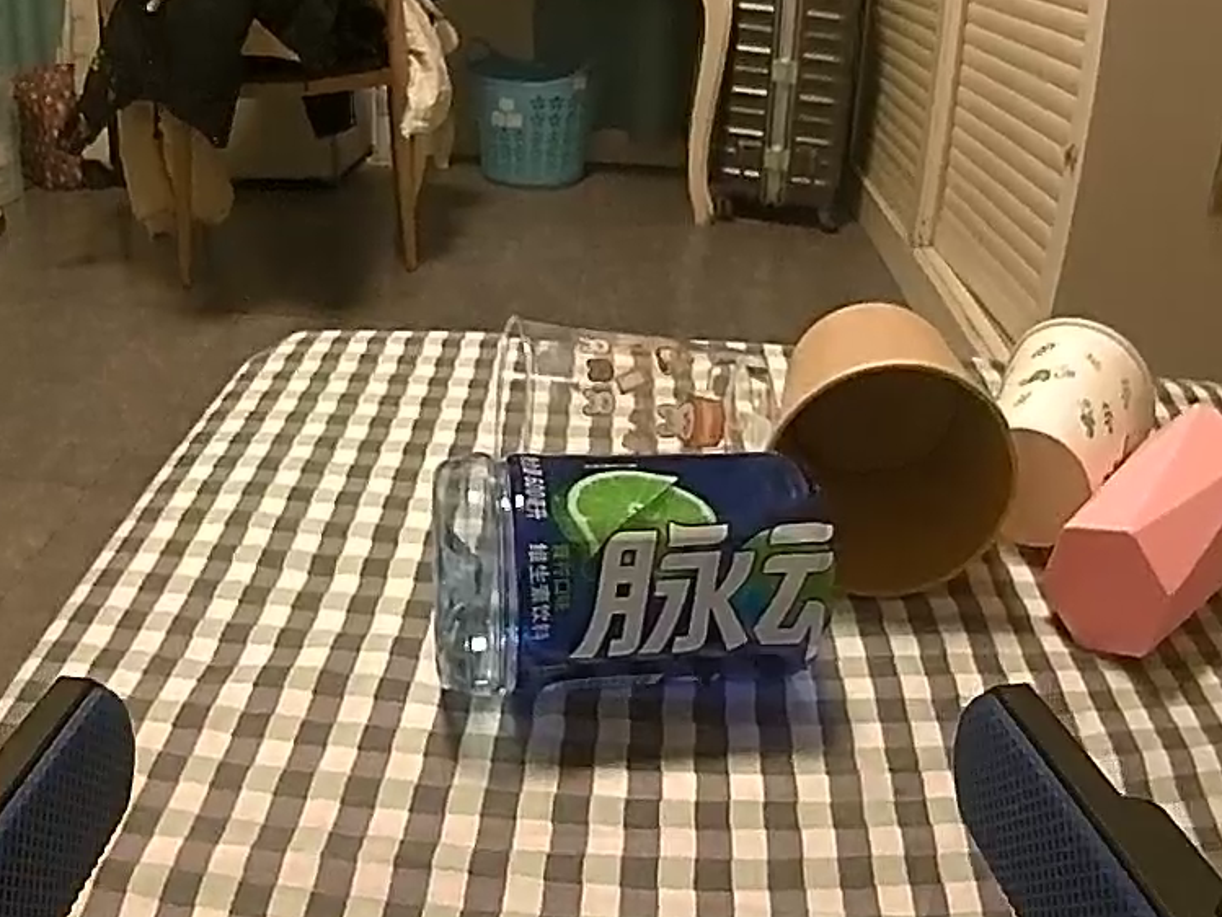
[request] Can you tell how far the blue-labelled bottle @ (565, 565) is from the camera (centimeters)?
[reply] 26.1
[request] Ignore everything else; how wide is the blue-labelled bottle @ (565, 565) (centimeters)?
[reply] 6.1
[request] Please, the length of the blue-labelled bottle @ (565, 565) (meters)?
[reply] 0.111
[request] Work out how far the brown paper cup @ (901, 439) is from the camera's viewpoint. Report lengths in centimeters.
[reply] 35.9
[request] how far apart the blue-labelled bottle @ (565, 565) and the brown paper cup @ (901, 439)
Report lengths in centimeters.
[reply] 16.4
